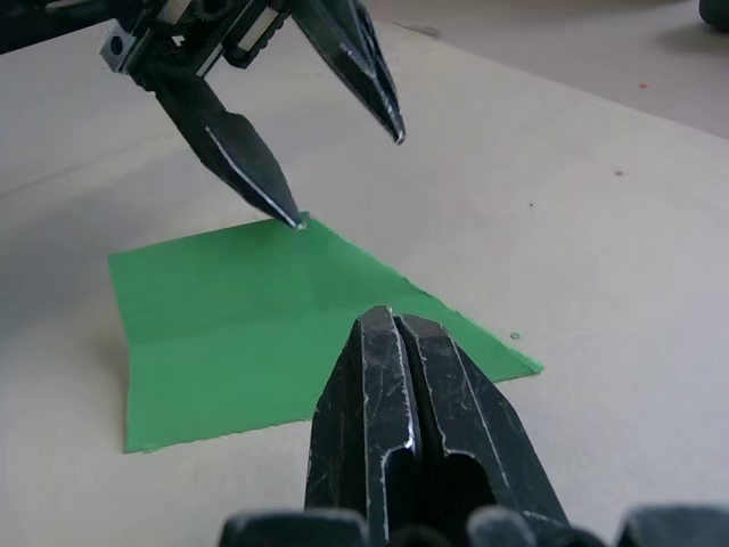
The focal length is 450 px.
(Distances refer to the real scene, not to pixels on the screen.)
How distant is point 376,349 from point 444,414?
1.7cm

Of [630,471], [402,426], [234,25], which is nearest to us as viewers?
[402,426]

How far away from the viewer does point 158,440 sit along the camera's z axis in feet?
0.493

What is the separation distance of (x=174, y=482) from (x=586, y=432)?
0.132 metres

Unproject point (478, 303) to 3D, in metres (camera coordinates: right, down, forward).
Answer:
(0.045, 0.013, 0.181)

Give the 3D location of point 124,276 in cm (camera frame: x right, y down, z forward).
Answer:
(-9.5, 0.2, 17.4)

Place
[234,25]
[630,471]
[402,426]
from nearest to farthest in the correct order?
1. [402,426]
2. [630,471]
3. [234,25]

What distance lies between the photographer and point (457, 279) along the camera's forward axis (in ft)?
0.623

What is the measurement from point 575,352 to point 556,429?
31 millimetres

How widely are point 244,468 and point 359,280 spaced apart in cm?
7.7

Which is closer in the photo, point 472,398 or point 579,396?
point 472,398

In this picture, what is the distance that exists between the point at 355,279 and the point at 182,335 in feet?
0.229

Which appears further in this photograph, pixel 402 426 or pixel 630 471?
pixel 630 471

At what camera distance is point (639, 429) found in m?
0.141

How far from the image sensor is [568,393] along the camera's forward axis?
0.152m

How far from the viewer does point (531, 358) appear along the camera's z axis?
0.530 feet

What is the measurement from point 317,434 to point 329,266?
0.112 meters

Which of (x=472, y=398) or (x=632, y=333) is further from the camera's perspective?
(x=632, y=333)

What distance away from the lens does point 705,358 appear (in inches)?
6.02

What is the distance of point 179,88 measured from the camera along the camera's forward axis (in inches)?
6.69

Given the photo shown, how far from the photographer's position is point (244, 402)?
155 mm

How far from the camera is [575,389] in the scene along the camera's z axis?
152 mm

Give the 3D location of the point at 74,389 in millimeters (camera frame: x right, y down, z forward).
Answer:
(-109, 44, 164)
